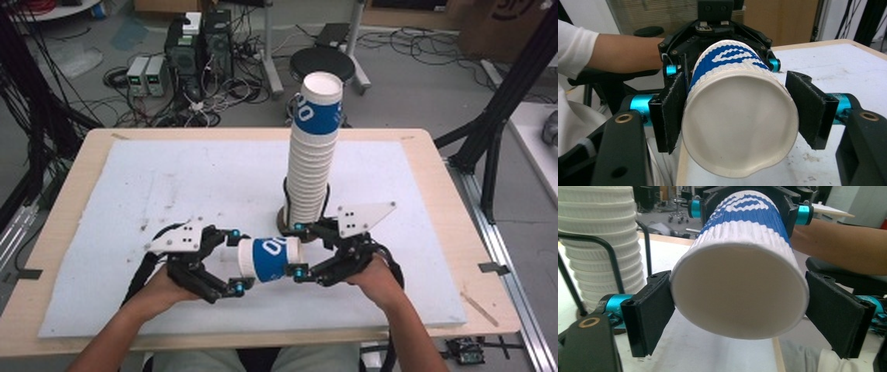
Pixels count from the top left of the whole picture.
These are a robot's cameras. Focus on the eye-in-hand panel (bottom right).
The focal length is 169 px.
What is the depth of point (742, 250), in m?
0.07
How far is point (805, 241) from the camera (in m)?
0.32
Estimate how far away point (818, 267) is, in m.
0.35
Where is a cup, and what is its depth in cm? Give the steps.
Position in the image: (740, 290)
Endpoints: (670, 280), (792, 252)
Size in pixels = sqrt((792 - 670)**2 + (280 - 252)**2) = 125 px
True size ~ 6.0 cm
Depth = focal length * true size / size in pixels = 169 * 6.0 / 125 = 8.1 cm
